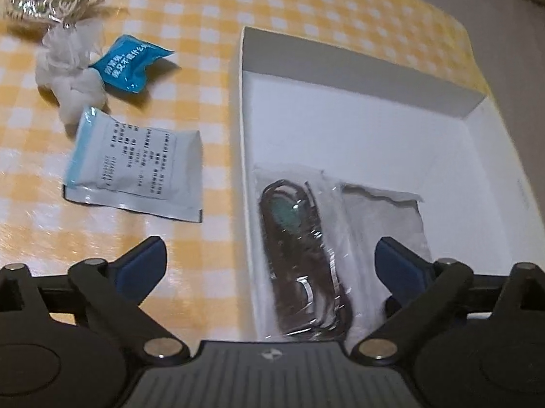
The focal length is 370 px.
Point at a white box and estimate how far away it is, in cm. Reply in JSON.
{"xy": [343, 74], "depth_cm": 34.1}
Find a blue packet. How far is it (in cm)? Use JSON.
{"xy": [129, 63], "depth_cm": 27.1}
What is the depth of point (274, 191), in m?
0.257
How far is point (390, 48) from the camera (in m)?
0.443
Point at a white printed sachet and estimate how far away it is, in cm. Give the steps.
Position in the image: (137, 165)
Opposite edges: (131, 211), (145, 127)
Span in the image = sqrt((145 - 131)^2 + (211 - 127)^2) = 85 px
True span ≈ 5.7 cm
Distance from the camera = focal length * true span / span in the image = 370 * 5.7 / 85 = 24.8 cm
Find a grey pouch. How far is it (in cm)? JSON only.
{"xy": [389, 224], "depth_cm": 27.3}
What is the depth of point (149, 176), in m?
0.230
